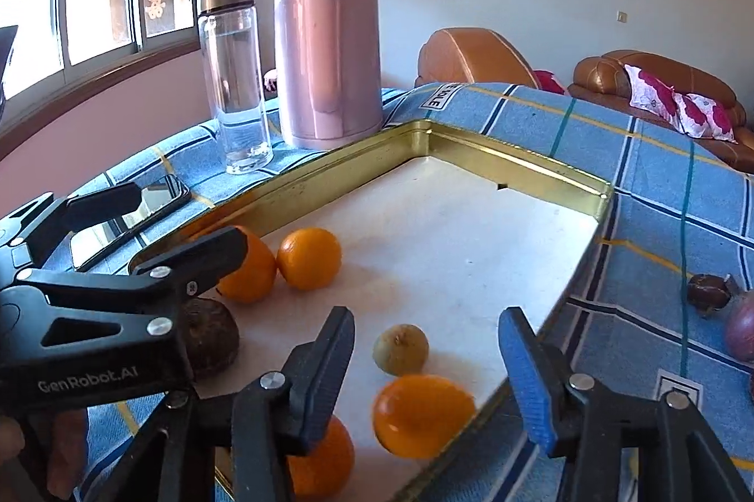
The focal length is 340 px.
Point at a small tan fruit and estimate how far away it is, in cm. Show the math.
Pixel: (401, 348)
Opposite edges: (372, 355), (429, 345)
Size in pixels = √((429 − 372)² + (355 − 345)²) = 58 px
Physical size ≈ 2.8 cm
Depth = focal length × physical size / size in pixels = 340 × 2.8 / 58 = 16.4 cm
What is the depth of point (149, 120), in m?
1.137
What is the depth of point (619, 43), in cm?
214.7
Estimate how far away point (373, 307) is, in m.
0.193
